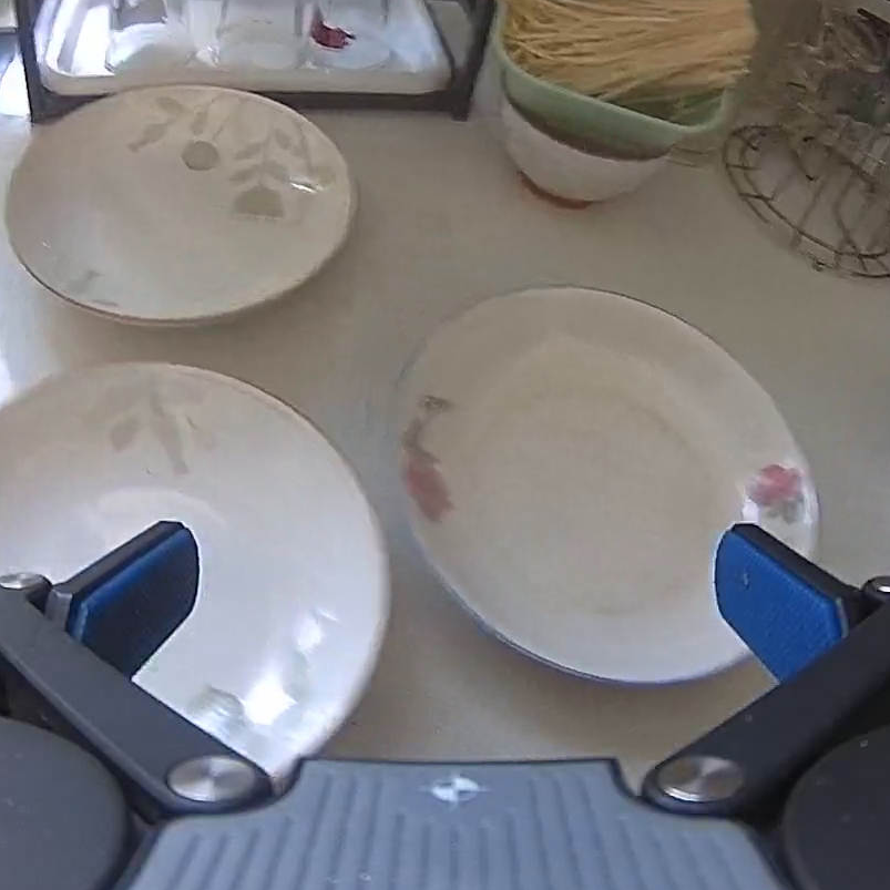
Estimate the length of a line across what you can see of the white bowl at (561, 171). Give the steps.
True span ≈ 8.3 cm
Opposite edges: (504, 140), (635, 188)
Apparent span = sqrt((635 - 504)^2 + (188 - 140)^2) = 140 px
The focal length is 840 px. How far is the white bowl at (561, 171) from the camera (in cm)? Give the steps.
Distance = focal length * true span / apparent span = 840 * 8.3 / 140 = 49.8 cm
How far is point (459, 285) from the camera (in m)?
0.456
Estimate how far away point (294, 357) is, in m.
0.402
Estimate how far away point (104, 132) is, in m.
0.440
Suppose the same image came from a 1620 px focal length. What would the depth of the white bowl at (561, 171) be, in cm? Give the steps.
Distance = focal length * true span / apparent span = 1620 * 8.3 / 140 = 96.0 cm
